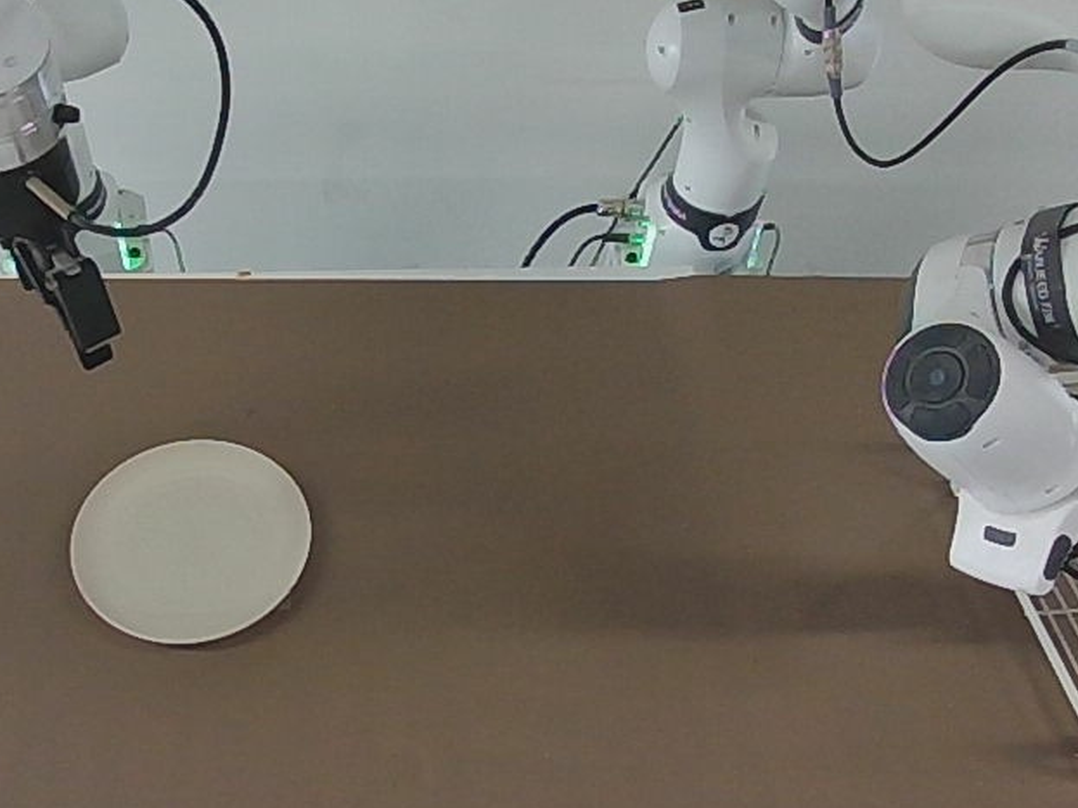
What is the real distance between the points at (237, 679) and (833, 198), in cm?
157.6
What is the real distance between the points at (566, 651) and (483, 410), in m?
0.290
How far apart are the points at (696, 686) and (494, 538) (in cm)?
23.2
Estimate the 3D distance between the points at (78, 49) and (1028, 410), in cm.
94.1
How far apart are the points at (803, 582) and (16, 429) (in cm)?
80.5
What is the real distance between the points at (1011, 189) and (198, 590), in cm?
176.7
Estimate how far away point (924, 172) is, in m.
1.933
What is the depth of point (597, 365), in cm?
118.0
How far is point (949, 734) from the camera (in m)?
0.929
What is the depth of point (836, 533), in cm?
104.8
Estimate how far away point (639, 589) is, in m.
1.015
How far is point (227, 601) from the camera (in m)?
0.987
